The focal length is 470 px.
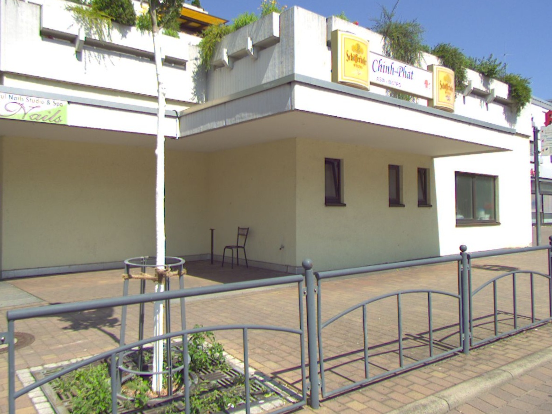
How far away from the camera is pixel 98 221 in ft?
32.1

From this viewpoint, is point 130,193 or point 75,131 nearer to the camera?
point 75,131

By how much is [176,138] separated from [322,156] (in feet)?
10.3

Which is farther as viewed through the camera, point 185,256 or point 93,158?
point 185,256

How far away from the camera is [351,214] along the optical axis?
10587 millimetres

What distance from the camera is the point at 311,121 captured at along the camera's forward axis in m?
7.83

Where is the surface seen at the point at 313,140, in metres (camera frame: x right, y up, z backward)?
(0.77, 1.33, -9.78)

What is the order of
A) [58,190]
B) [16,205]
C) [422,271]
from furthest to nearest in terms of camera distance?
[422,271] → [58,190] → [16,205]

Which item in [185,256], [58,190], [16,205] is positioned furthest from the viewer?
[185,256]

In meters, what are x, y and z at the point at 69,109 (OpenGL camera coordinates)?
(-3.39, 1.55, -7.39)

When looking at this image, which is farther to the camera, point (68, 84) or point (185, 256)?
point (185, 256)

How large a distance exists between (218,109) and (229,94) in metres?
0.39

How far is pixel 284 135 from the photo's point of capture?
9363 mm

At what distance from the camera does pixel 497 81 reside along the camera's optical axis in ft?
49.7

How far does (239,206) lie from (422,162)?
16.9ft

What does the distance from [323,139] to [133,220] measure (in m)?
4.55

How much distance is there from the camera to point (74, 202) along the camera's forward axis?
371 inches

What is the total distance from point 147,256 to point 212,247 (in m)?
1.72

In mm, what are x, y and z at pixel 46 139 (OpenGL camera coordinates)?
(-4659, 1329, -9097)

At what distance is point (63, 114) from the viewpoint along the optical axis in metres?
7.28

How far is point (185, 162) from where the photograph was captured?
37.1 feet

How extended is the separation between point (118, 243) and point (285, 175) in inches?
155

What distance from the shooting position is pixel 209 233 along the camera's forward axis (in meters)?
11.7
